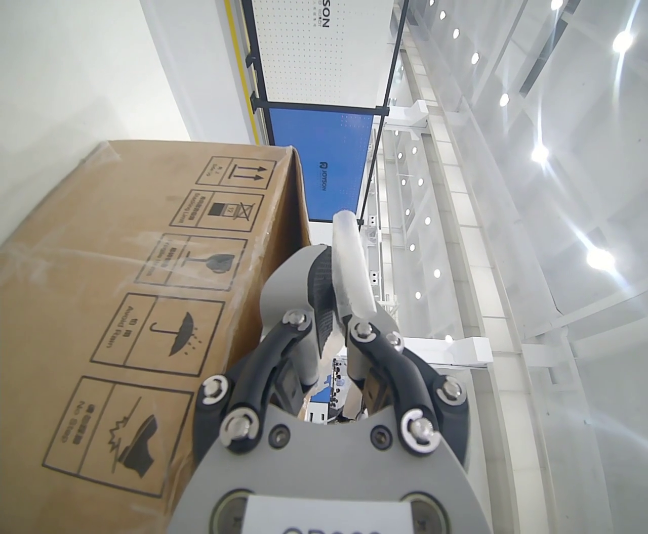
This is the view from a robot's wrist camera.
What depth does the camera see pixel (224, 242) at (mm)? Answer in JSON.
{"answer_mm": 130}
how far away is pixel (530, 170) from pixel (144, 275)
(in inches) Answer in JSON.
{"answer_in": 404.2}
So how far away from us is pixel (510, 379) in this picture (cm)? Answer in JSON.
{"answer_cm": 666.3}
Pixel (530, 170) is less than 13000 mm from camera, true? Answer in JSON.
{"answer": true}
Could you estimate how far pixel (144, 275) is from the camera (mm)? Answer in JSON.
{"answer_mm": 116}
